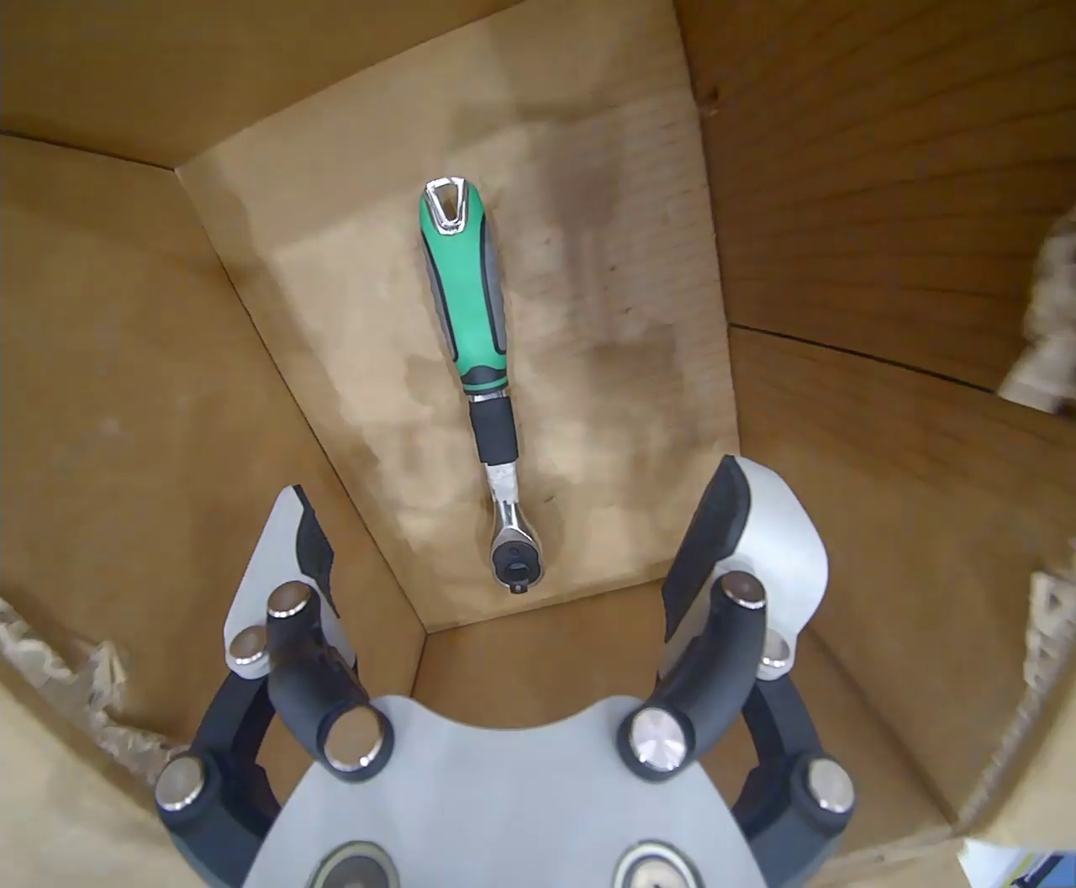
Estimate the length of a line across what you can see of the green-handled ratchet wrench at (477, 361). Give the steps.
True size ~ 21.2 cm
Edges: (446, 178), (517, 594)
Size in pixels = sqrt((517 - 446)**2 + (594 - 178)**2) = 422 px
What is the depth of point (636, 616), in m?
0.246
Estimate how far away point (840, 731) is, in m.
0.160
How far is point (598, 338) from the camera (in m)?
0.200
